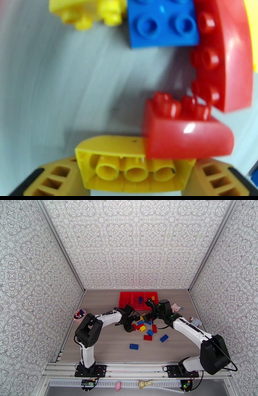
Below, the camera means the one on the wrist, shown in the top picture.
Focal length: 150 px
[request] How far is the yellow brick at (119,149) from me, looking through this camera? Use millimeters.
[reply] 69 millimeters
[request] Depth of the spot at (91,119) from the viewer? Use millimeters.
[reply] 88 millimeters
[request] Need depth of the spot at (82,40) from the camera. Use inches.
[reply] 3.0 inches
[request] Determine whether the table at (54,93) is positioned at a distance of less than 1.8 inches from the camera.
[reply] no
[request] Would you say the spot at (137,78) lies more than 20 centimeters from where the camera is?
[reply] no
